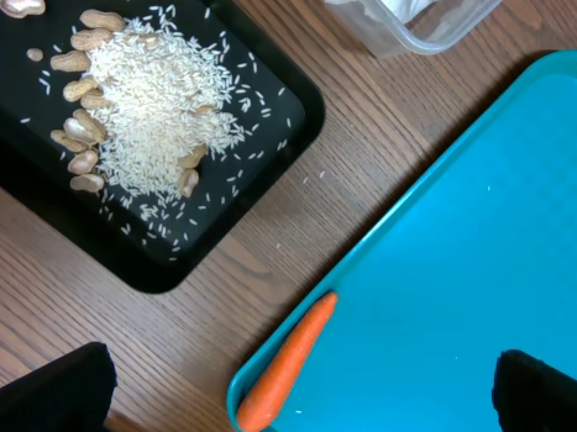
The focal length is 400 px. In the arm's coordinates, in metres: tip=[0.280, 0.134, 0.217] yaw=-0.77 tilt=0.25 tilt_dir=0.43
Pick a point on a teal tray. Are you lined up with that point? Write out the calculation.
Teal tray: pixel (530, 253)
Spot straight below the gripper: (277, 203)
Gap right in the picture ≈ 0.216 m
Gap up in the picture ≈ -0.043 m
Picture right, in the arm's axes = (cos(yaw), sin(yaw)) = (cos(-0.77), sin(-0.77)) = (0.718, -0.696)
Picture up, in the arm's axes = (-sin(yaw), cos(yaw)) = (0.696, 0.718)
Move = gap right × picture right + gap up × picture up = 0.216 × (0.718, -0.696) + (-0.043) × (0.696, 0.718) = (0.125, -0.181) m
Target = tip + move = (0.280, 0.134) + (0.125, -0.181) = (0.405, -0.047) m
Length of the move = √(0.125² + (-0.181)²) = 0.220 m
Lined up (within 0.02 m)? 0.220 ≥ 0.02, so no
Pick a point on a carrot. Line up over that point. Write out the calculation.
Carrot: pixel (263, 401)
Spot straight below the gripper: (277, 203)
Gap right in the picture ≈ -0.012 m
Gap up in the picture ≈ -0.157 m
Picture right, in the arm's axes = (cos(yaw), sin(yaw)) = (cos(-0.77), sin(-0.77)) = (0.718, -0.696)
Picture up, in the arm's axes = (-sin(yaw), cos(yaw)) = (0.696, 0.718)
Move = gap right × picture right + gap up × picture up = -0.012 × (0.718, -0.696) + (-0.157) × (0.696, 0.718) = (-0.118, -0.104) m
Target = tip + move = (0.280, 0.134) + (-0.118, -0.104) = (0.162, 0.030) m
Length of the move = √((-0.118)² + (-0.104)²) = 0.157 m
Lined up already (within 0.02 m)? 0.157 ≥ 0.02, so no
